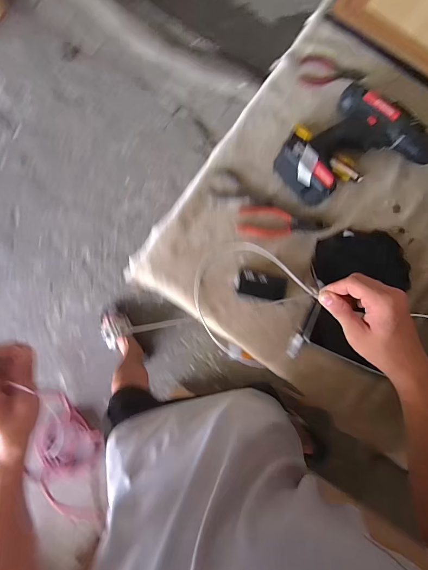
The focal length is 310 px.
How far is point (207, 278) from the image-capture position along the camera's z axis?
1.721ft

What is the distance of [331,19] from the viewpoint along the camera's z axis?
0.56 meters

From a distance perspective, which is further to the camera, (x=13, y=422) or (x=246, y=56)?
(x=246, y=56)

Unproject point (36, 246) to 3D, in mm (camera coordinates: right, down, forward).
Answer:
(-752, -162, 1319)

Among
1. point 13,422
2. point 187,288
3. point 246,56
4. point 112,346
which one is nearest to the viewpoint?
point 13,422

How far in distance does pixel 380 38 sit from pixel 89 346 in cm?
131.3

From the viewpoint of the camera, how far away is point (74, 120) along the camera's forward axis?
137.7 cm

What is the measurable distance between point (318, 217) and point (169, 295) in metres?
0.29

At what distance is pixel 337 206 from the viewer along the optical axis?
1.773 ft

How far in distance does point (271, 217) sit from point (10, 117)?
1448 mm

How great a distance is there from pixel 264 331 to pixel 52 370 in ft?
3.65

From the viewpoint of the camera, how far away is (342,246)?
53.6 centimetres

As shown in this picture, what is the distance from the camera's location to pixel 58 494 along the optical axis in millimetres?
1168

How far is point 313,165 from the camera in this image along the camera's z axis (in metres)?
0.47

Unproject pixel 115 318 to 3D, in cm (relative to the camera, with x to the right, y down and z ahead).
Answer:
(-39.5, 13.7, 125.7)

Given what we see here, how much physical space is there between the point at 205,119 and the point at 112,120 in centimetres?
41.4

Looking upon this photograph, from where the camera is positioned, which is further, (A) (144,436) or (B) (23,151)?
(B) (23,151)

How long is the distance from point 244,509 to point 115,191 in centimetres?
133.6

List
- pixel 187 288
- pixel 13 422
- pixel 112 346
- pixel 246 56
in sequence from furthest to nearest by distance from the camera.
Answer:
pixel 246 56, pixel 112 346, pixel 187 288, pixel 13 422

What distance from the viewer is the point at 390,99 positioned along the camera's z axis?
54.8 cm

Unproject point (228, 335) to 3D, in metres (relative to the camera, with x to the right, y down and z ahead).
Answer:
(0.025, 0.086, 0.526)

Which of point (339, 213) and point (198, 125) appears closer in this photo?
point (339, 213)

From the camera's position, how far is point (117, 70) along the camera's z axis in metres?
1.42
